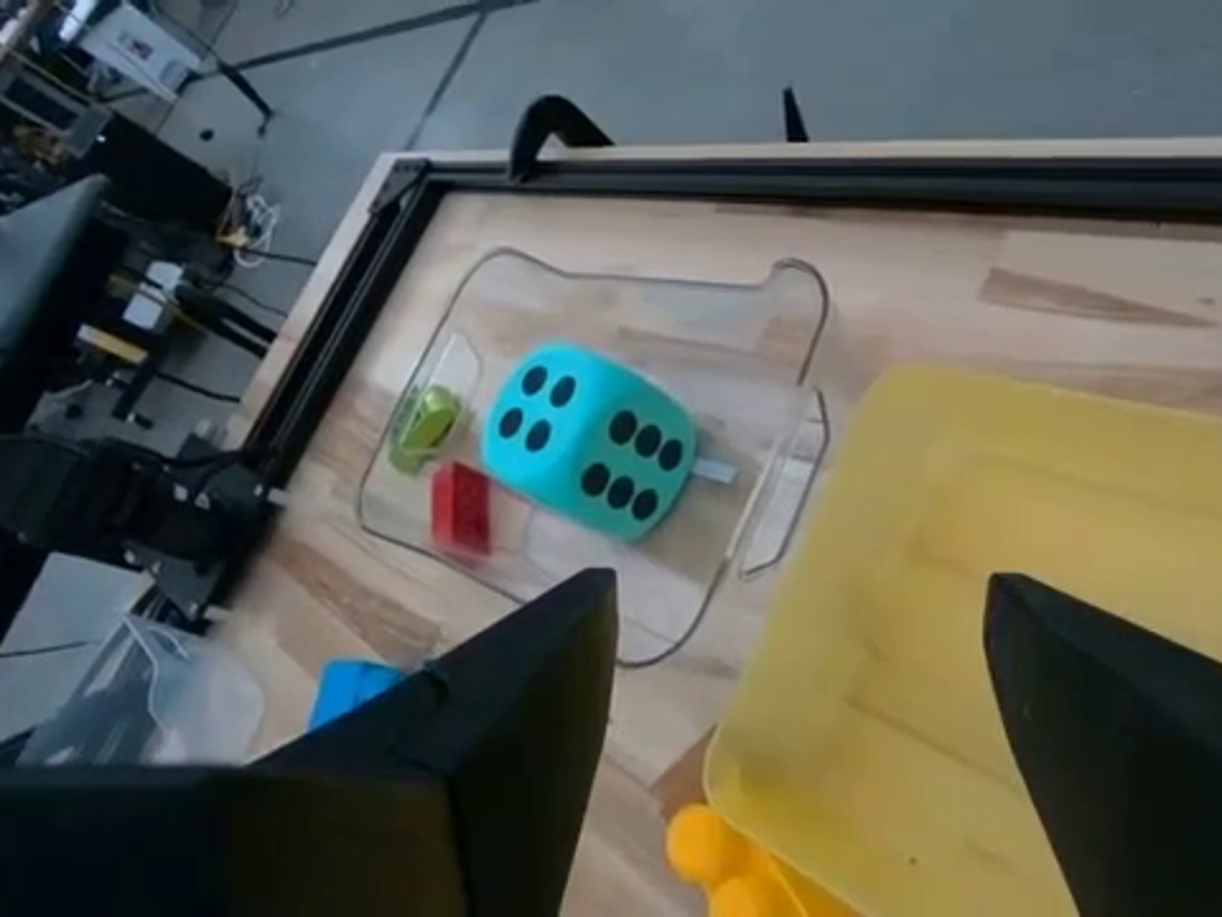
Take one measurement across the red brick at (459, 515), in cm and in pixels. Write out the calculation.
Real size ≈ 6.1 cm
Edges: (459, 462), (459, 556)
Size in the image = 556 - 462 = 94 px
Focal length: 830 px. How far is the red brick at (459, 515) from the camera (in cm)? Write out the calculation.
Depth = focal length × real size / size in the image = 830 × 6.1 / 94 = 53.9 cm
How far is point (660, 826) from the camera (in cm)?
38.2
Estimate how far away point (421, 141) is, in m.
2.84
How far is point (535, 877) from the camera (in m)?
0.08
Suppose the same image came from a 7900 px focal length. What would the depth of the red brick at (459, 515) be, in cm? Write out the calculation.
Depth = focal length × real size / size in the image = 7900 × 6.1 / 94 = 512.7 cm
